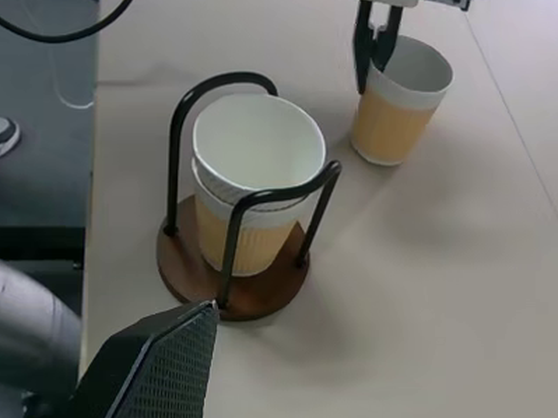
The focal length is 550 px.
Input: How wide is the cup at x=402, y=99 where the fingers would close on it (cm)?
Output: approximately 5.5 cm
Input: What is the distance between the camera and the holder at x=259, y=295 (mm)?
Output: approximately 356 mm
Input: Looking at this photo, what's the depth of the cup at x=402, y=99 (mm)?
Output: approximately 396 mm
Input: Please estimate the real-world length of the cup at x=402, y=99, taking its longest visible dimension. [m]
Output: approximately 0.100 m
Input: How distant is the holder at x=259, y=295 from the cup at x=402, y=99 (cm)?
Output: approximately 17.2 cm
